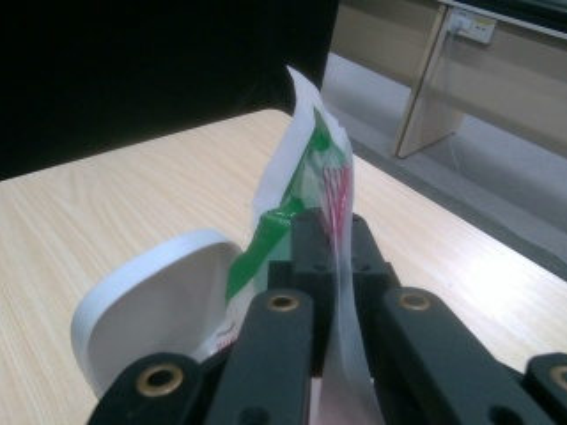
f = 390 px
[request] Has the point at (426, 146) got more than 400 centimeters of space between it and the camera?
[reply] nope
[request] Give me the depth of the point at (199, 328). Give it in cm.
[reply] 18.1 centimeters
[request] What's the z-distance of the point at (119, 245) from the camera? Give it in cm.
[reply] 37.5 centimeters
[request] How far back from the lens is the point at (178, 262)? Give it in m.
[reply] 0.140 meters
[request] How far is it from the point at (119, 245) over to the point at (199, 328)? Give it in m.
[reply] 0.230 meters
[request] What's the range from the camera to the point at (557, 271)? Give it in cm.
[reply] 145.2 centimeters
